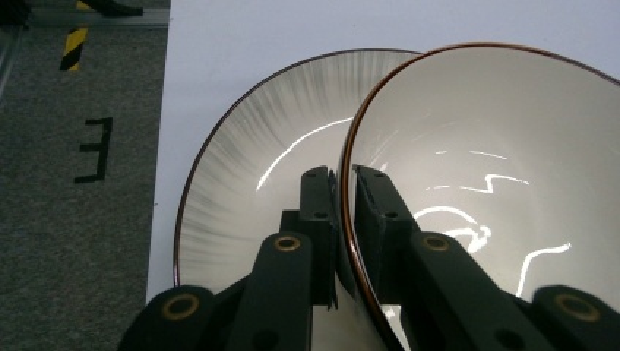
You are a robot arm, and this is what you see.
What distance is the plate near (256, 168) from the camera at? (Unit: mm)
Answer:
142
What distance is the bowl near (496, 168) from the camera at? (Unit: mm)
Answer:
127
What distance is the spot at pixel (277, 103) from the camera at? (Unit: mm)
Answer:
145
What distance is the spot at pixel (205, 92) from the camera at? (Unit: mm)
Answer:
174
